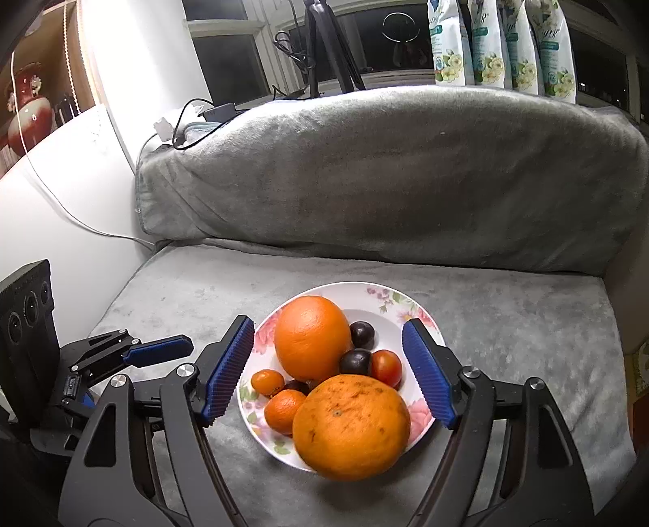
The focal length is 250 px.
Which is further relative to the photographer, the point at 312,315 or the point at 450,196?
the point at 450,196

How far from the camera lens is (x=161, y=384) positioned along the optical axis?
0.211 feet

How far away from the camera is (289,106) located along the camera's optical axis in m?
0.238

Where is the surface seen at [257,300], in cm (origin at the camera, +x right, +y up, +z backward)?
(-8.7, -5.6, -30.7)

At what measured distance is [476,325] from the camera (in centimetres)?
20.4

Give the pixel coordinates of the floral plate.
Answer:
[427,320]

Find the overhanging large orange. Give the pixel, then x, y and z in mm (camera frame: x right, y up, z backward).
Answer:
[350, 425], at (13, -88, -108)

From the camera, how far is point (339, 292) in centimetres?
25.0

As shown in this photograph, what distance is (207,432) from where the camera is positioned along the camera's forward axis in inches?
6.98

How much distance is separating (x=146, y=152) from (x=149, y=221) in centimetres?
16.8

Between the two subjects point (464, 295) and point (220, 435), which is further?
point (464, 295)

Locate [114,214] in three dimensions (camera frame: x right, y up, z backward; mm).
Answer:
(-463, 91, -397)

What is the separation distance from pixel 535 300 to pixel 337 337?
217 millimetres

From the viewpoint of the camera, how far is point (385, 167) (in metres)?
0.222

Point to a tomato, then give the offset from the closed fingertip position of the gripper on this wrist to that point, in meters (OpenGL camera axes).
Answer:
[387, 368], offset (0.046, -0.051, -0.047)

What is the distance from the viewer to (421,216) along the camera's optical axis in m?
0.244

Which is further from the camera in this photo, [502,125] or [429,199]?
[429,199]

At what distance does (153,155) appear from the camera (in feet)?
1.361

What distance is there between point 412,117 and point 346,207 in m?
0.119

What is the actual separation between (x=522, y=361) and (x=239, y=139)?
0.380m
